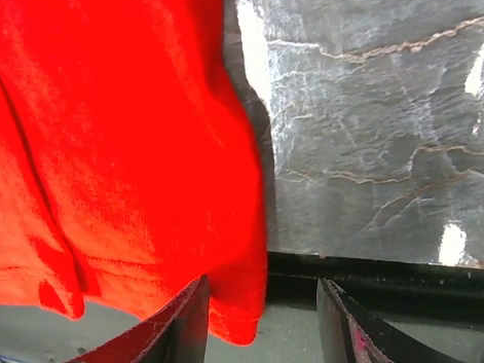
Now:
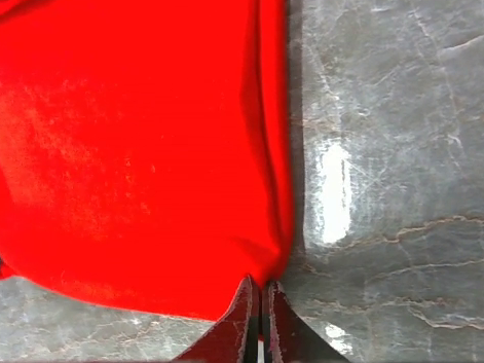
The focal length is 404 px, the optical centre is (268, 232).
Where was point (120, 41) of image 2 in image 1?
out of view
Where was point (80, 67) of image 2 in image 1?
out of view
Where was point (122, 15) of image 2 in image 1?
out of view
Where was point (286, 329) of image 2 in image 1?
on the gripper
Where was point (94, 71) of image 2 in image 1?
out of view
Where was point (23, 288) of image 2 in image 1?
out of view
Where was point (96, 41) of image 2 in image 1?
out of view
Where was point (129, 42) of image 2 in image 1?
out of view
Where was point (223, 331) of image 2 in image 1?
on the gripper
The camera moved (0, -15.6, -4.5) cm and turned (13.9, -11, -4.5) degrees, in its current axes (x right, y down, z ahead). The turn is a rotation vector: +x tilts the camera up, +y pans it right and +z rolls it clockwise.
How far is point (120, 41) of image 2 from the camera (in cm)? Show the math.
Same point in image 1: out of view, so can't triangulate
Estimated depth ≈ 15.8 cm
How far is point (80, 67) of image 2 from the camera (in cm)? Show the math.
Same point in image 1: out of view, so can't triangulate
Estimated depth ≈ 17.1 cm
